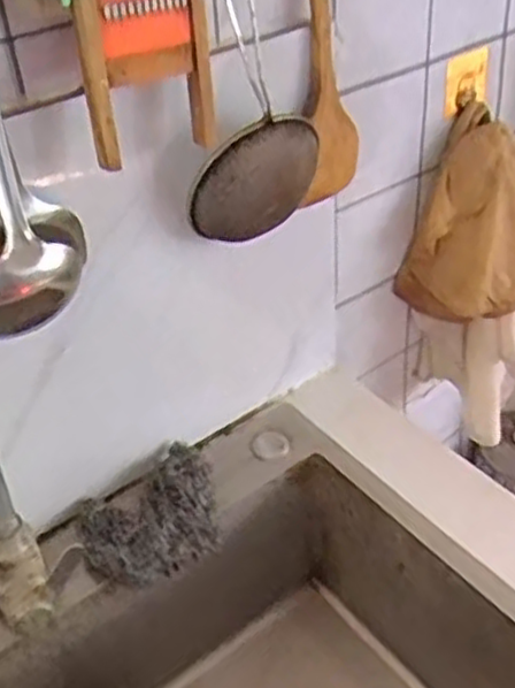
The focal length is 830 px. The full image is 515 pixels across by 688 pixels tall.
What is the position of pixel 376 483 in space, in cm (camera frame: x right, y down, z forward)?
(11.4, 13.2, 80.9)

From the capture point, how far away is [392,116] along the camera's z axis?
0.808m

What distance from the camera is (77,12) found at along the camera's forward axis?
1.716 ft

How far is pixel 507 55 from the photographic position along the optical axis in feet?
2.814

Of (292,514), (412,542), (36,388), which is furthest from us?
(292,514)

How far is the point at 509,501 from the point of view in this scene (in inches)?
31.05

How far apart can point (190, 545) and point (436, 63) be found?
516 mm

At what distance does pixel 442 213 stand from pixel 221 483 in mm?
366

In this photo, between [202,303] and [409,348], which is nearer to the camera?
[202,303]

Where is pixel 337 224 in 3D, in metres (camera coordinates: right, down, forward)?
(0.081, -0.120, 0.830)

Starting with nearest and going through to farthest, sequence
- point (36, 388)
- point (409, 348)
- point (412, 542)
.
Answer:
point (36, 388)
point (412, 542)
point (409, 348)

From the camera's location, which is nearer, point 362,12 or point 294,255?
point 362,12

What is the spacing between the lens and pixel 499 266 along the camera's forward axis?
0.895 m

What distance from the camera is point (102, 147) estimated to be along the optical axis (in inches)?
22.62

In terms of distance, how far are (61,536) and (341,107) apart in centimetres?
46.6

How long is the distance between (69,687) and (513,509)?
1.413ft

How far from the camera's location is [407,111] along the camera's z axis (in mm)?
815

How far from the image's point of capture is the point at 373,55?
745 mm

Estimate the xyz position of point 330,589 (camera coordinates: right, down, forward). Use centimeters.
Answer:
(7.9, 26.3, 92.5)

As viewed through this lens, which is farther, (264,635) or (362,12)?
(264,635)

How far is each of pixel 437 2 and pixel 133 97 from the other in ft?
1.073

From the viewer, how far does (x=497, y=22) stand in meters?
0.821

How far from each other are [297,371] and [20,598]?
390mm
